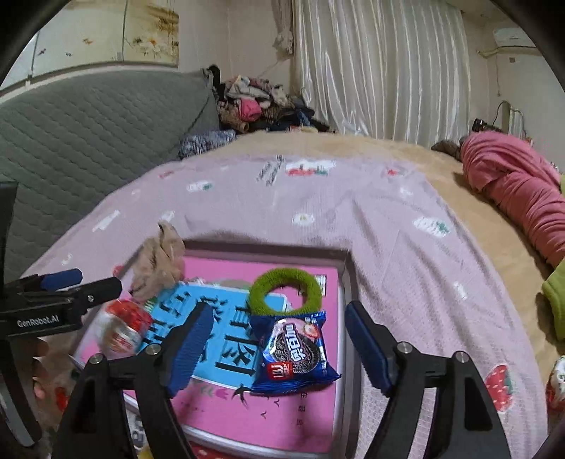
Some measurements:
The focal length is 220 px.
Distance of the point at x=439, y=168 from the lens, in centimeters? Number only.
68
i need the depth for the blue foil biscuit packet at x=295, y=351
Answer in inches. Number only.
6
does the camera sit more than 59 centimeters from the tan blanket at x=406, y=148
yes
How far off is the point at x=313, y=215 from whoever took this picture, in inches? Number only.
14
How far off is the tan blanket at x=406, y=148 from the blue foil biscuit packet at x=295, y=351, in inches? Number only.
48
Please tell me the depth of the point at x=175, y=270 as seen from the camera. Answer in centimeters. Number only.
24
